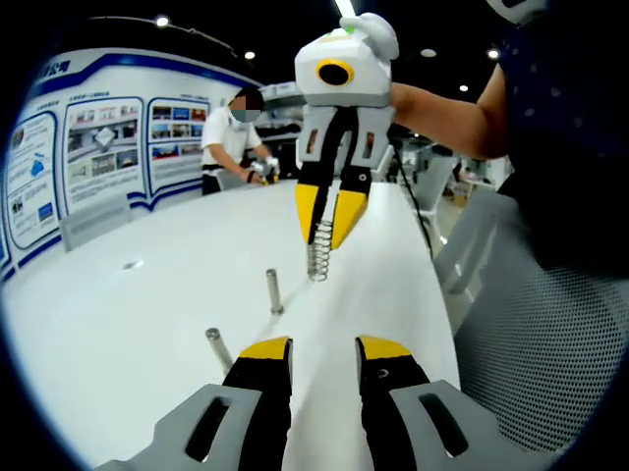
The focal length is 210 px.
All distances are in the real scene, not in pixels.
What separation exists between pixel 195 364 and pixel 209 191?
1515 mm

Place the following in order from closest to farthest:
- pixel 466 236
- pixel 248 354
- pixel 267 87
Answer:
1. pixel 248 354
2. pixel 466 236
3. pixel 267 87

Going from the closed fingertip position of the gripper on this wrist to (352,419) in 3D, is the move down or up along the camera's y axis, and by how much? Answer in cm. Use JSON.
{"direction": "down", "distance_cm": 7.9}

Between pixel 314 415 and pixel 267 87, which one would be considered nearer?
pixel 314 415

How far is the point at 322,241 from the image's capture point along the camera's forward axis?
0.170 m

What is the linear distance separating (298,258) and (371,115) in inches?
10.86

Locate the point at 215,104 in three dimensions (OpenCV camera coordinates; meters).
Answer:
(-1.411, -1.850, 2.110)

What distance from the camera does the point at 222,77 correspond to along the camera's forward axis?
202.9 cm

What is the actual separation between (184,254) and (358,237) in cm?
39.0

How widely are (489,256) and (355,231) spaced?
0.329 m

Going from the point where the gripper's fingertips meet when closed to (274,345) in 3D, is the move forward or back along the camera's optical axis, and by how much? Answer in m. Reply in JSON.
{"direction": "back", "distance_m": 0.023}

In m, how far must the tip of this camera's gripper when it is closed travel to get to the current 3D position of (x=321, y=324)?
0.111

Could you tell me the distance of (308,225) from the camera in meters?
0.164

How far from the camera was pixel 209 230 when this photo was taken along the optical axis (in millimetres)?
528

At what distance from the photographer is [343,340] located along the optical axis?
0.199m

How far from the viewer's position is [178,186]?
1.920m

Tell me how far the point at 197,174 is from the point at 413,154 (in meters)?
4.584

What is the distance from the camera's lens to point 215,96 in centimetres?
206.3

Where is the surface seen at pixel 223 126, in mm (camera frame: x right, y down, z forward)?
(-658, -785, 1153)

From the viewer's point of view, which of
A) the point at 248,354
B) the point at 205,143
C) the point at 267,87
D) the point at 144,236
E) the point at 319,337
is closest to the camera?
the point at 248,354

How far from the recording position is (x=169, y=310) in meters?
0.219

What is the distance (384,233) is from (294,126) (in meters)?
2.326

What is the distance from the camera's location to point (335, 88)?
13.3 centimetres

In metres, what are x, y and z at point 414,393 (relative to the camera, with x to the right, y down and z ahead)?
(0.033, 0.053, 0.052)

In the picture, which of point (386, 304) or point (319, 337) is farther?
point (386, 304)

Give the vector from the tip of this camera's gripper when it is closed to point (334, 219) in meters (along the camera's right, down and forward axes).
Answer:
(0.007, -0.075, 0.042)

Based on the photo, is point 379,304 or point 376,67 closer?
point 376,67
